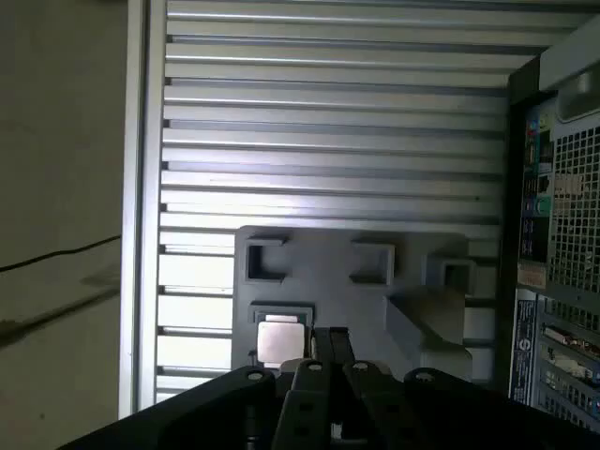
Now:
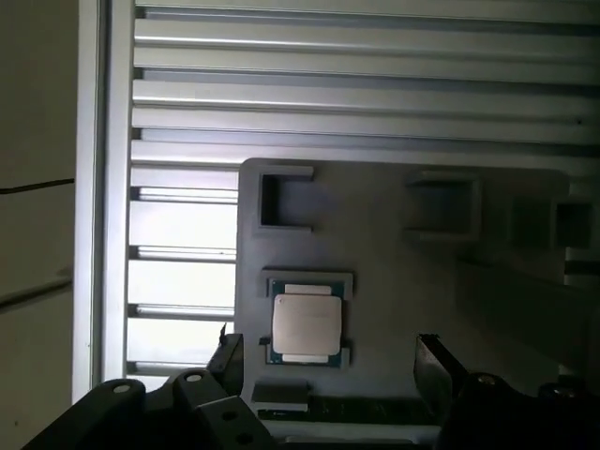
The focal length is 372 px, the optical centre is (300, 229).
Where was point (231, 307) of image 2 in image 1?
[229, 329]
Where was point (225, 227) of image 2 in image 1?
[226, 272]
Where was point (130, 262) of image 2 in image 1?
[159, 297]
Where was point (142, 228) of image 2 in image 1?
[168, 272]
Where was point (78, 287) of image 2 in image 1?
[123, 315]
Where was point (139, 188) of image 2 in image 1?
[165, 245]
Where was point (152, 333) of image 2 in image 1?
[174, 346]
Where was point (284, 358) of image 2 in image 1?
[265, 365]
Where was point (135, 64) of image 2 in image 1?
[163, 159]
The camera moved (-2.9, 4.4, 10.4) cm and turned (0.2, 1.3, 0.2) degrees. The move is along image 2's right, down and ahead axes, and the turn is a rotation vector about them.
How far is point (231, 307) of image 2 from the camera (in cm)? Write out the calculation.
In image 1: (229, 329)
Lens distortion: small
Without the rotation = (229, 329) rotated by (-0.2, -1.3, -0.2) degrees = (220, 331)
Disparity in y = 331 − 307 = 24 px
Pixels from centre = 331 − 229 = 102 px
Depth = (focal length × move down − pixels from centre × move ahead) / disparity = (372 × 4.4 − 102 × 10.4) / 24 = (1636.8 − 1060.8) / 24 = 576 / 24 = 24.0 cm
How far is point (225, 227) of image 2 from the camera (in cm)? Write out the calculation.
In image 1: (226, 272)
Lens distortion: small
Without the rotation = (226, 272) rotated by (-0.2, -1.3, -0.2) degrees = (217, 274)
Disparity in y = 274 − 227 = 47 px
Pixels from centre = 274 − 229 = 45 px
Depth = (focal length × move down − pixels from centre × move ahead) / disparity = (372 × 4.4 − 45 × 10.4) / 47 = (1636.8 − 468) / 47 = 1168.8 / 47 = 24.9 cm
